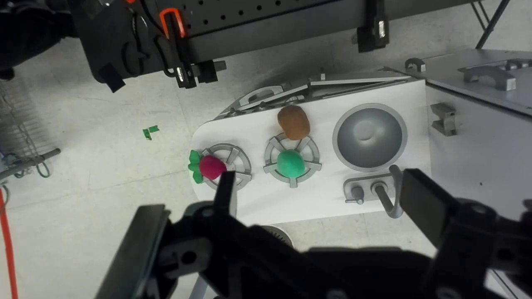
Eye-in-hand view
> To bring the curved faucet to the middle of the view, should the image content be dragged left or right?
left
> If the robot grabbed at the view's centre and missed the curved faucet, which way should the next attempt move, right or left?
right
